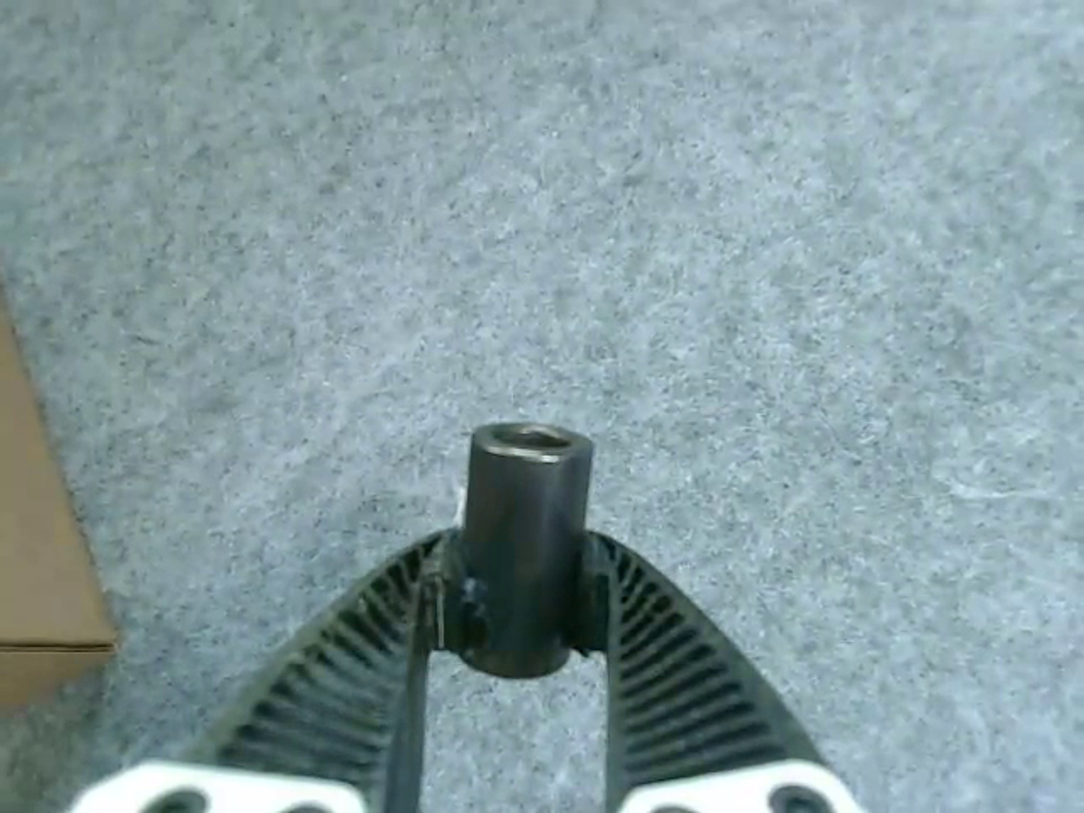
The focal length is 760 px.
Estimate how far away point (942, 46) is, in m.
0.234
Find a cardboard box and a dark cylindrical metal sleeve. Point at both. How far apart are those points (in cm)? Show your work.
Cardboard box: at (58, 630), depth ≈ 19.4 cm
Dark cylindrical metal sleeve: at (529, 481), depth ≈ 11.4 cm
Difference in the image plane ≈ 13.1 cm
Depth difference = 19.4 - 11.4 = 8.0 cm
Total distance = √(difference in the image plane² + depth difference²) = √(13.1² + 8.0²) = 15.3 cm
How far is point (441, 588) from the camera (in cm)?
11.3
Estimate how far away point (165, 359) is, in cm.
24.0
